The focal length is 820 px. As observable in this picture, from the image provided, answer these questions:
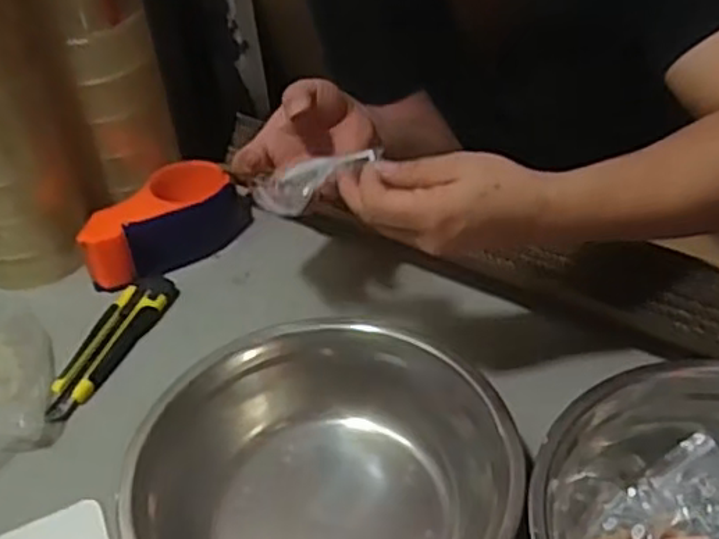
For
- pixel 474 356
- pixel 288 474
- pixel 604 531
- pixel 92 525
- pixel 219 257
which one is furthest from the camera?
pixel 219 257

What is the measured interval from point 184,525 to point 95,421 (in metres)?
0.155

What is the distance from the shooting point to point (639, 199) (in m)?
0.533

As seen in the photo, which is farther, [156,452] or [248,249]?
[248,249]

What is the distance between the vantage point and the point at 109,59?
0.721 m

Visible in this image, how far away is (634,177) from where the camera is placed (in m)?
0.532

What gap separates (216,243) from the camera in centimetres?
77.7

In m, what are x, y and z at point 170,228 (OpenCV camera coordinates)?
(-0.171, -0.037, 0.747)

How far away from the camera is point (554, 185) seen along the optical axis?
0.513 metres

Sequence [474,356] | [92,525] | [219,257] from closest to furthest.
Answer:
1. [92,525]
2. [474,356]
3. [219,257]

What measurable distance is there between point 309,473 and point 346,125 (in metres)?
0.272

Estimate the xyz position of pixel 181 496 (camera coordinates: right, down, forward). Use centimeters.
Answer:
(-11.5, 14.7, 53.6)

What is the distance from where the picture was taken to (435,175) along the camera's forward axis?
521mm

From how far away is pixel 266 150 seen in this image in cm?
62.8

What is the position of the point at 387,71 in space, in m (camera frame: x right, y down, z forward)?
(0.028, -0.200, 0.828)

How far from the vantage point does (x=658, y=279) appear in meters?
0.605

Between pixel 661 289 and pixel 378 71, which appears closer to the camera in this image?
pixel 661 289

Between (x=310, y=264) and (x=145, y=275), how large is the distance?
0.488ft

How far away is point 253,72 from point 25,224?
412 millimetres

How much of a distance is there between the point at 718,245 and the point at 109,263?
0.560m

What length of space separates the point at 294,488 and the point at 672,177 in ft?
1.120

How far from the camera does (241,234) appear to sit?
793mm

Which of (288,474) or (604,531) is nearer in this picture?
(604,531)
